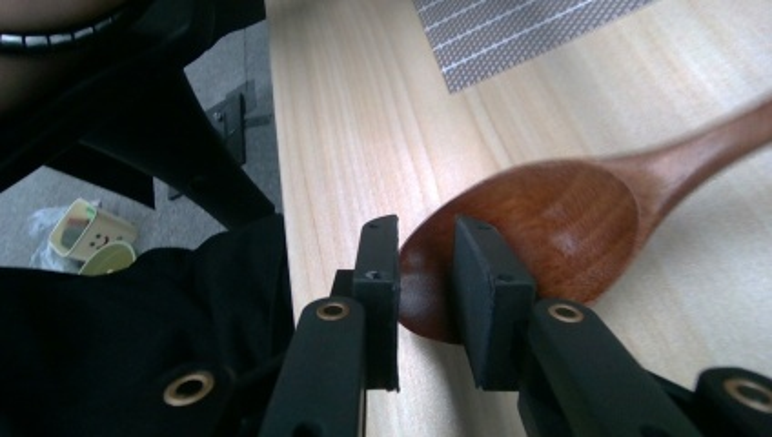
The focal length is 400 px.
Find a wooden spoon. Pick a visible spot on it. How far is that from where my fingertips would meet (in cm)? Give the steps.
Where the fingertips would meet: at (416, 241), depth ≈ 11.2 cm
Wooden spoon: at (574, 210), depth ≈ 8.5 cm
Forward = object depth − fingertip depth = 8.5 − 11.2 = -2.7 cm
Right of the fingertips ≈ 3.2 cm
Down from the fingertips ≈ -0.8 cm
Straight-line distance = √(forward² + right² + down²) = √((-2.7)² + 3.2² + (-0.8)²) = 4.3 cm
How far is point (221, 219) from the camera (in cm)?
43.7
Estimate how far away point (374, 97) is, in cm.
16.2
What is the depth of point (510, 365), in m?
0.070
